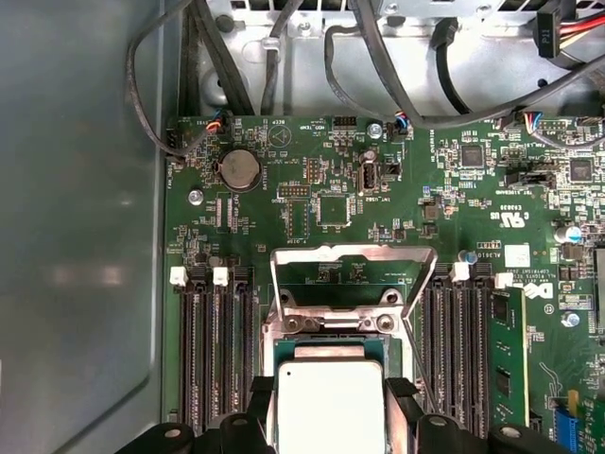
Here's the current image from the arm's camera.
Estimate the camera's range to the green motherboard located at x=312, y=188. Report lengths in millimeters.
197

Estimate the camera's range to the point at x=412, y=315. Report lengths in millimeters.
192

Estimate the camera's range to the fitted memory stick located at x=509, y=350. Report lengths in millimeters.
169

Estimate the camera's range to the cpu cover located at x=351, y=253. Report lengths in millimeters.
189

